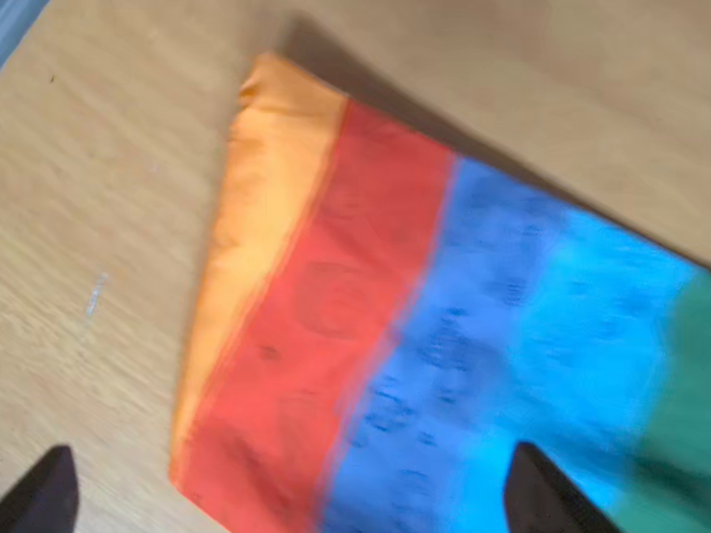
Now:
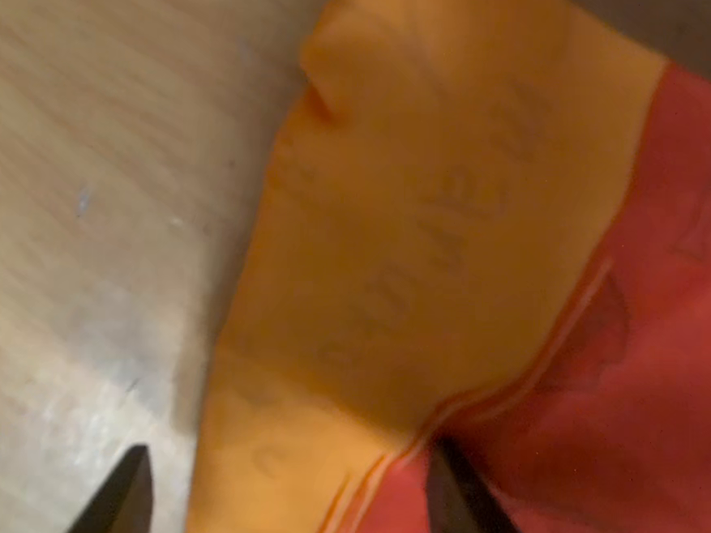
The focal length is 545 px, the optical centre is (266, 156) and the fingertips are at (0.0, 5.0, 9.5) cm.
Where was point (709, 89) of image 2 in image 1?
[364, 105]
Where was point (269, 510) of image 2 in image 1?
[219, 301]
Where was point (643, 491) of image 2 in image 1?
[364, 256]
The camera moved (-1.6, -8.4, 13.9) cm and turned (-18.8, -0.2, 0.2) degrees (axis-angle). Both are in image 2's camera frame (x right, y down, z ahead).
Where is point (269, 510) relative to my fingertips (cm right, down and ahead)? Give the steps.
Match in image 1: (219, 301)
Lens distortion: small
With the camera's turn undone = (219, 301) rotated by (18.8, 0.2, -0.2) degrees = (223, 119)
Shift in y = 119 - 510 = -391 px
Pixels from centre = 119 - 156 = -37 px
Depth = (focal length × move down - pixels from centre × move ahead) / shift = (545 × (-8.4) - (-37) × 13.9) / (-391) = (-4578 - (-514.3)) / (-391) = -4063.7 / (-391) = 10.4 cm
Right of the camera ≈ 0.1 cm
Down from the camera ≈ 6.4 cm
Offset = (right, down, depth) - fingertips = (0.1, 6.4, 10.4) - (0.0, 5.0, 9.5) = (0.1, 1.4, 0.9) cm
Between the fingers? maybe
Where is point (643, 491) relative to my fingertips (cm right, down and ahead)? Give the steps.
Match in image 1: (364, 256)
Lens distortion: small
With the camera's turn undone = (364, 256) rotated by (18.8, 0.2, -0.2) degrees = (365, 75)
Shift in y = 75 - 491 = -416 px
Pixels from centre = 75 - 156 = -81 px
Depth = (focal length × move down - pixels from centre × move ahead) / shift = (545 × (-8.4) - (-81) × 13.9) / (-416) = (-4578 - (-1125.9)) / (-416) = -3452.1 / (-416) = 8.3 cm
Right of the camera ≈ 5.7 cm
Down from the camera ≈ 4.8 cm
Offset = (right, down, depth) - fingertips = (5.7, 4.8, 8.3) - (0.0, 5.0, 9.5) = (5.7, -0.2, -1.2) cm
Between the fingers? no
